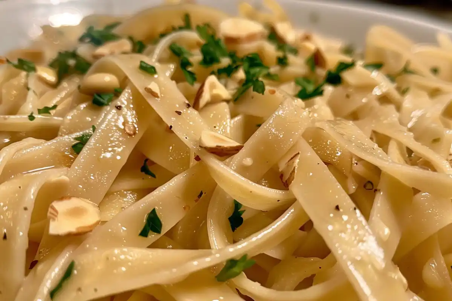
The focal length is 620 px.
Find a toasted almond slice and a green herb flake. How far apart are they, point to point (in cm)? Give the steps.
Toasted almond slice: at (72, 216), depth ≈ 11.8 cm
Green herb flake: at (254, 75), depth ≈ 15.1 cm
Difference in the image plane ≈ 4.7 cm
Depth difference = 15.1 - 11.8 = 3.3 cm
Distance = √(difference in the image plane² + depth difference²) = √(4.7² + 3.3²) = 5.7 cm
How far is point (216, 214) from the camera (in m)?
0.124
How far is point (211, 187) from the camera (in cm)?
12.8
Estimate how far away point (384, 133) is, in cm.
14.1
